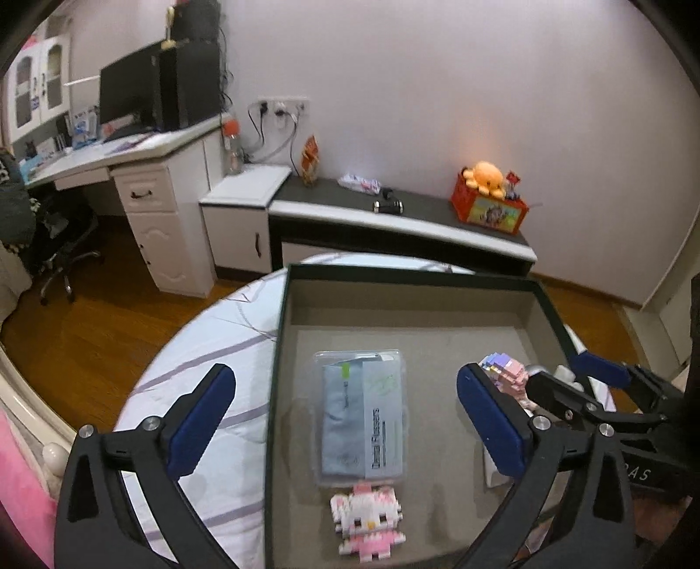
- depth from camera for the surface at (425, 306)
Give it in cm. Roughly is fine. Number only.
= 26
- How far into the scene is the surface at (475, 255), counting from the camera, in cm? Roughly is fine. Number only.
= 102
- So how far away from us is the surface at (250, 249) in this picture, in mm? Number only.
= 1102
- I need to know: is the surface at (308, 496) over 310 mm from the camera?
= No
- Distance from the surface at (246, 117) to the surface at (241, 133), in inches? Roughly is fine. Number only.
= 4
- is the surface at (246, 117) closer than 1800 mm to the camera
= Yes
